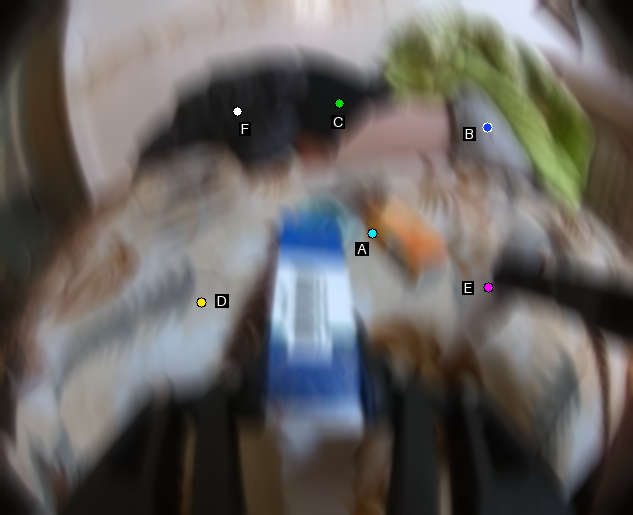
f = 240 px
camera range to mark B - 456 mm.
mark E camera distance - 107 mm.
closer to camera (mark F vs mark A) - Mark A.
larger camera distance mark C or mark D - Mark C.
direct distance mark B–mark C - 411 mm.
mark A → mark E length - 182 mm.
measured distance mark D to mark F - 473 mm.
